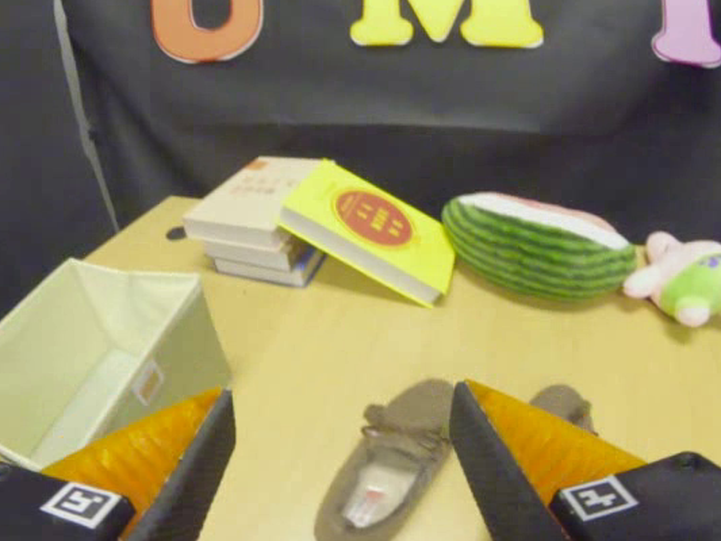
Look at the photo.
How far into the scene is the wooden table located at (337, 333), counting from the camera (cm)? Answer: Estimated at 57.5 cm.
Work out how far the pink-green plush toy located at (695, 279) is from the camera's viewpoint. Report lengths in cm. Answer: 42.0 cm.
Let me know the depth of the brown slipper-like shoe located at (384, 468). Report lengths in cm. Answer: Somewhere near 33.9 cm.
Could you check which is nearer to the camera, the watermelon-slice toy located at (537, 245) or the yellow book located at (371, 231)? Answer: The watermelon-slice toy, I think.
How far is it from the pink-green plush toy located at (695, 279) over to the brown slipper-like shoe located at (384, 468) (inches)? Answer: My estimate is 18.6 in.
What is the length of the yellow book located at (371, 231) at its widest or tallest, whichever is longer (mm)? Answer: It comes to about 271 mm.
